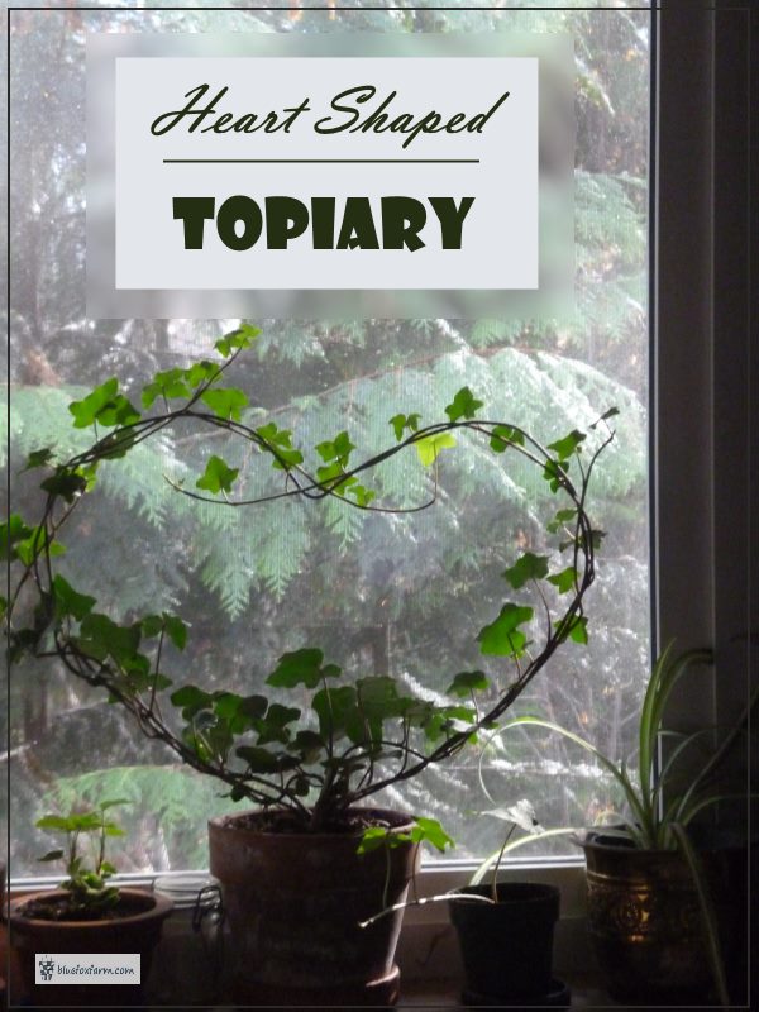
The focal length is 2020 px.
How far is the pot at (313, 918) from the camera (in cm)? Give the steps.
Edge pixels: (209, 870), (415, 870)
Physical span ~ 16.1 cm
Apparent span = 415 - 209 = 206 px
Depth = focal length * physical span / apparent span = 2020 * 16.1 / 206 = 157.9 cm
